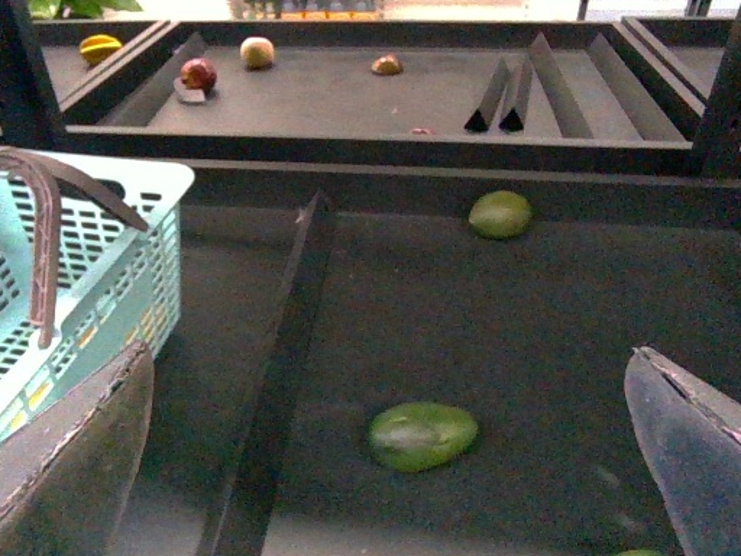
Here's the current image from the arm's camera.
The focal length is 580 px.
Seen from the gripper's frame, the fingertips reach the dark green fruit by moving 65 millimetres to the right, 342 millimetres down and 281 millimetres forward.
